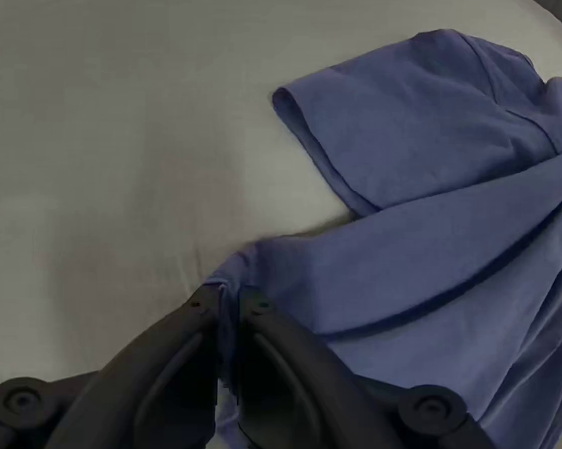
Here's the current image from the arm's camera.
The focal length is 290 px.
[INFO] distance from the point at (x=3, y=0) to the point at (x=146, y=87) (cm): 36.7
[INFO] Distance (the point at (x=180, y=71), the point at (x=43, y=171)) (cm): 11.1
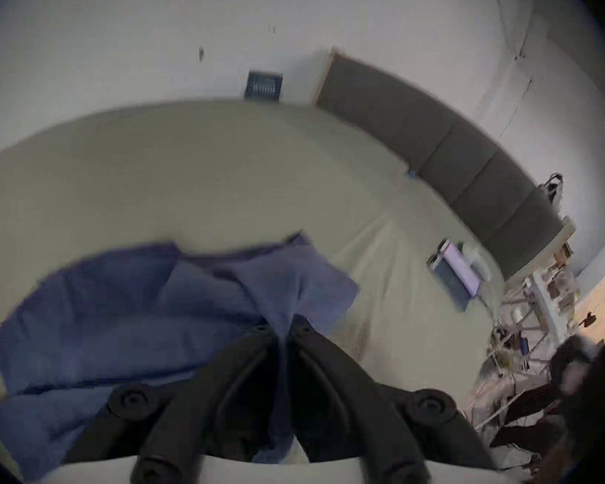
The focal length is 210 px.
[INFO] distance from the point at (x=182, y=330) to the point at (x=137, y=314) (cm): 5.0
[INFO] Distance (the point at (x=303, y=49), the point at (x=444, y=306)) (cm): 110.3
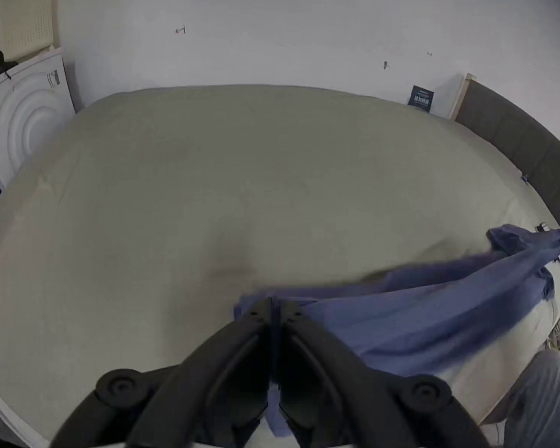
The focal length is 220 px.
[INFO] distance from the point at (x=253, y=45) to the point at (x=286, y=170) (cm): 77.1
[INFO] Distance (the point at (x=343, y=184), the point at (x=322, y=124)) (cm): 26.1
